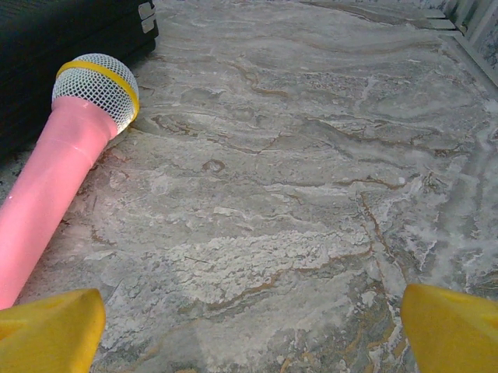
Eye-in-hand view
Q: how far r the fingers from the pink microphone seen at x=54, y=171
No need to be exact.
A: about 13 centimetres
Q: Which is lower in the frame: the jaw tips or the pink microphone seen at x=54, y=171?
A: the jaw tips
